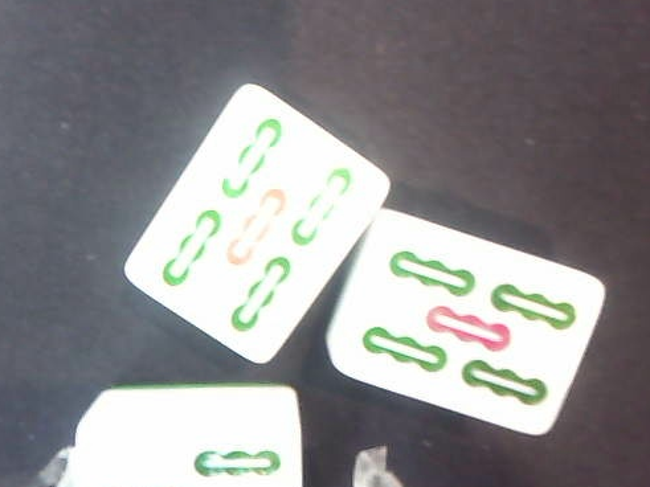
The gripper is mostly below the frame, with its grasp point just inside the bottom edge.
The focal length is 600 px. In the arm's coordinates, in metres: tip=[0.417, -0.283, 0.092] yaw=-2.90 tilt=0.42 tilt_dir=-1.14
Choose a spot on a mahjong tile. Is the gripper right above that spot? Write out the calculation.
Mahjong tile: at (193, 481)
Going straight down, the gripper lands at: (235, 419)
Gap right in the image ~ -0.008 m
Gap up in the image ~ -0.011 m
Image right, in the arm's axes = (cos(yaw), sin(yaw)) = (cos(-2.90), sin(-2.90)) = (-0.971, -0.239)
Image up, in the arm's axes = (-sin(yaw), cos(yaw)) = (0.239, -0.971)
Move = gap right * image right + gap up * image up = -0.008 * (-0.971, -0.239) + (-0.011) * (0.239, -0.971) = (0.005, 0.013) m
New position = tip + move = (0.417, -0.283) + (0.005, 0.013) = (0.422, -0.270) m
Length of the move = sqrt(0.005**2 + 0.013**2) = 0.014 m
Lined up (within 0.02 m)? 0.014 < 0.02, so yes
